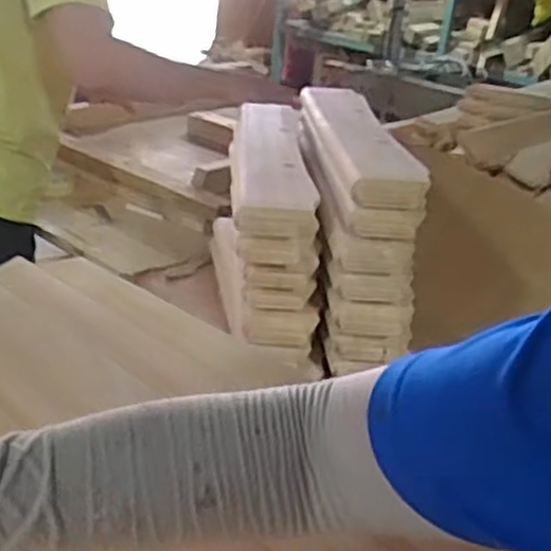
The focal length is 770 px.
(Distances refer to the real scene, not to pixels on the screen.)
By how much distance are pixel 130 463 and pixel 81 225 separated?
1.04 metres

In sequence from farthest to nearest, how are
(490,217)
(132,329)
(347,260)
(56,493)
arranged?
(490,217) > (347,260) > (132,329) > (56,493)

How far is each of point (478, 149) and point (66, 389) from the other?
1.03 meters

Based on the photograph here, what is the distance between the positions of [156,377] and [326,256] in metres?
0.26

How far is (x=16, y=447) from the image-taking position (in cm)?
34.0

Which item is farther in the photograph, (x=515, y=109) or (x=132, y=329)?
(x=515, y=109)

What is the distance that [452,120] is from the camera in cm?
170.7

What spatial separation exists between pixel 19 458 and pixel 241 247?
1.541ft

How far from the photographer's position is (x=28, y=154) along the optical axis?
123.2cm

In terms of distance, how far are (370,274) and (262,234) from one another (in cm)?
11.9

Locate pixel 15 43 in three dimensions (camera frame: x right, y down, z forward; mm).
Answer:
(-409, -364, 1187)

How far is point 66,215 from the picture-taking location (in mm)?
1356

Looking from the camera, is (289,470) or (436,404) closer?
(436,404)

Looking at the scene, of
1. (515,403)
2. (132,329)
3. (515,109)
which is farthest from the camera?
(515,109)

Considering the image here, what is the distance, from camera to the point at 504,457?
0.30 m

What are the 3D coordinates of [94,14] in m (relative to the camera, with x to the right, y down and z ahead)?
(-0.258, -0.373, 1.084)

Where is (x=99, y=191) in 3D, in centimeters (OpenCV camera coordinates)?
(-34.9, -16.6, 150.7)

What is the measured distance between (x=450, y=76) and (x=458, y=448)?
236.2 cm

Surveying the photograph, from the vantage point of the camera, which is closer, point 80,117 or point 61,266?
point 61,266

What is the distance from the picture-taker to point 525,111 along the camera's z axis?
1.73 metres

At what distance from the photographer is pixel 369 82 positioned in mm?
2388

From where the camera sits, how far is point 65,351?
2.241ft

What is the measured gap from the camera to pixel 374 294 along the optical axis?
796 millimetres
